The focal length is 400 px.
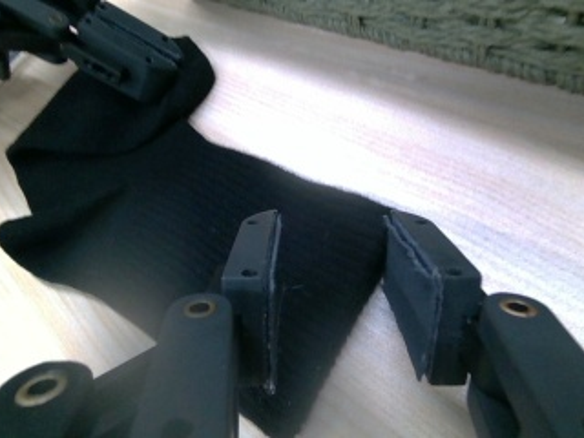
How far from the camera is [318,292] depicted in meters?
0.099

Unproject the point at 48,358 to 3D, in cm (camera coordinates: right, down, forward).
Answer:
(-9.0, 5.2, 14.7)

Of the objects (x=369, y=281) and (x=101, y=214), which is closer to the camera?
(x=369, y=281)

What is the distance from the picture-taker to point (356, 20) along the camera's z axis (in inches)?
6.21

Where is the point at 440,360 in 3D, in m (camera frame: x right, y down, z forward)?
(0.026, 0.025, 0.070)

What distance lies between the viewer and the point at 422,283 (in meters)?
0.075

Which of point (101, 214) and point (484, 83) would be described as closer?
point (484, 83)

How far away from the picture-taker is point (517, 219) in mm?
115

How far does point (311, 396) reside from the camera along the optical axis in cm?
9.5

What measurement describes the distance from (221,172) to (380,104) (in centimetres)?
6.5

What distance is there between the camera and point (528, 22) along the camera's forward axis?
116 millimetres

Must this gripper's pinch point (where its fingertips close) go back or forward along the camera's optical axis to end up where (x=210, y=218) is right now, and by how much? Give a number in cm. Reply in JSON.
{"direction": "forward", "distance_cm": 2.4}

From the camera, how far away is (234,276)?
0.069 meters

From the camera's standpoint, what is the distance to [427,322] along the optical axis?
0.072m

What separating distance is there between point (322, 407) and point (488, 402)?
4.9cm

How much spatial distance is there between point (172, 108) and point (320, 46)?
70 mm

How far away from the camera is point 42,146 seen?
191 millimetres

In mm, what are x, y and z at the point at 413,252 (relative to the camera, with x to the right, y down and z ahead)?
(25, 7, 81)

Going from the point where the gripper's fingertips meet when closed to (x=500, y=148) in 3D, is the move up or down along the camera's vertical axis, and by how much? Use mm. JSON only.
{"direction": "up", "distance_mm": 29}

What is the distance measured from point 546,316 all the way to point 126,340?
0.120 metres

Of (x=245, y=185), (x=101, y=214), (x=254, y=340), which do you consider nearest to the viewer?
(x=254, y=340)

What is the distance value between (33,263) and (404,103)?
16.3cm

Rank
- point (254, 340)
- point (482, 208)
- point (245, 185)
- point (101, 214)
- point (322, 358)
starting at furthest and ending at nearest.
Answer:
point (101, 214)
point (245, 185)
point (482, 208)
point (322, 358)
point (254, 340)

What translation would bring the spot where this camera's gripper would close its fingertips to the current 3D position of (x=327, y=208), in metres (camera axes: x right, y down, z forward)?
(0.000, -0.009, 0.006)

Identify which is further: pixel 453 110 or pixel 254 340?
pixel 453 110

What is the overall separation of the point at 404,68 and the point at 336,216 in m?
0.075

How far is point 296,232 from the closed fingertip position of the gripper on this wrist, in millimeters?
11
